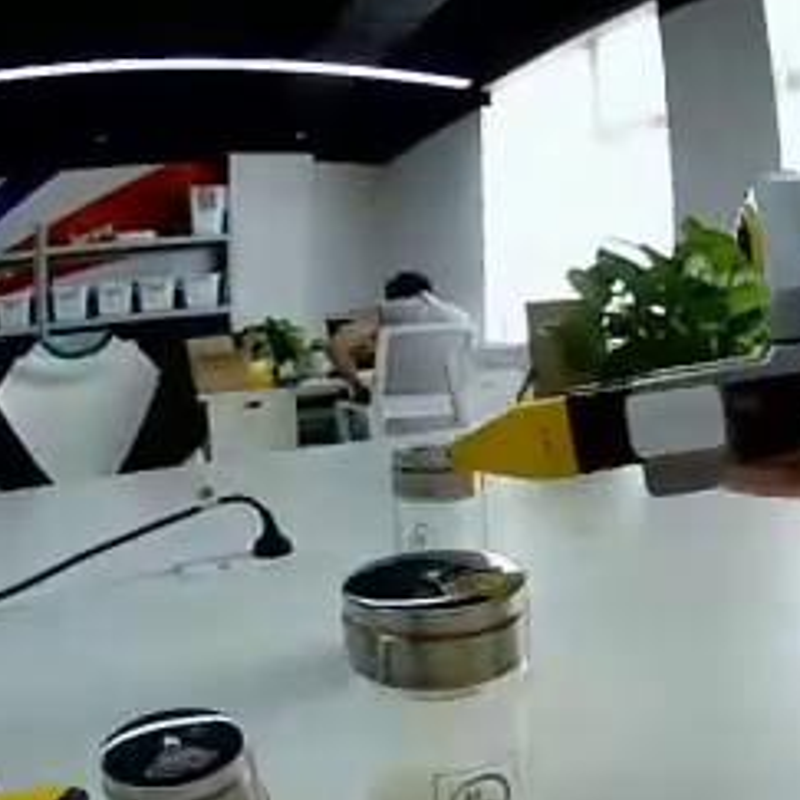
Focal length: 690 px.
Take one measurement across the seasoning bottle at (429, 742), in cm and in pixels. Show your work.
Physical size ≈ 4.3 cm
Opposite edges: (376, 742), (525, 742)
Size in the image = 525 − 376 = 149 px
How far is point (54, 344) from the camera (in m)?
1.082
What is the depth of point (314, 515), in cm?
75.4
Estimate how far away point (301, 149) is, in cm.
489.4
